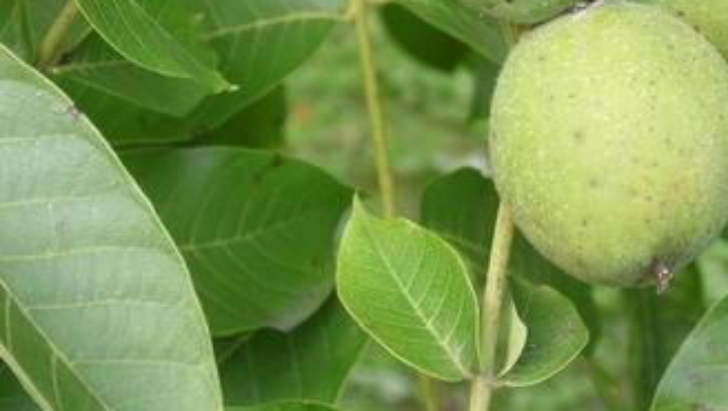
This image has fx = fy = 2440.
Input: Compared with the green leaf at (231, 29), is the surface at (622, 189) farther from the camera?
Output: No.
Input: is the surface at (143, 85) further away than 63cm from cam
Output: No.
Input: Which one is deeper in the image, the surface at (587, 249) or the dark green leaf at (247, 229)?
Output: The dark green leaf at (247, 229).
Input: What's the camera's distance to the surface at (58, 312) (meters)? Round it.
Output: About 0.37m.
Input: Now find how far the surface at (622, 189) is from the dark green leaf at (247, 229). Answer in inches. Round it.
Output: About 4in.
